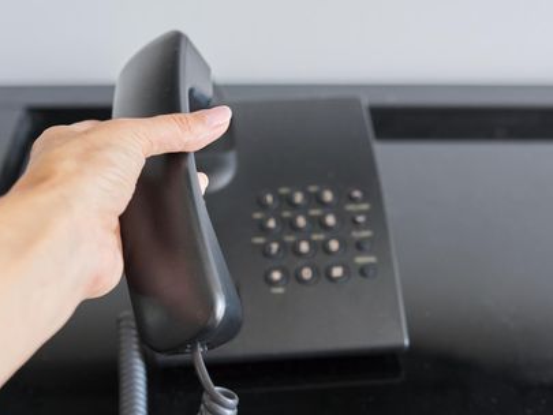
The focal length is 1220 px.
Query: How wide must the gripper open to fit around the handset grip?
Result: 2.0 inches
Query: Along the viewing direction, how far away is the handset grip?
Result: 29.2 inches
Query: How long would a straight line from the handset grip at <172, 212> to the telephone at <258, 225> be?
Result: 3.9 inches
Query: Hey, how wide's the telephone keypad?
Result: 3.0 inches
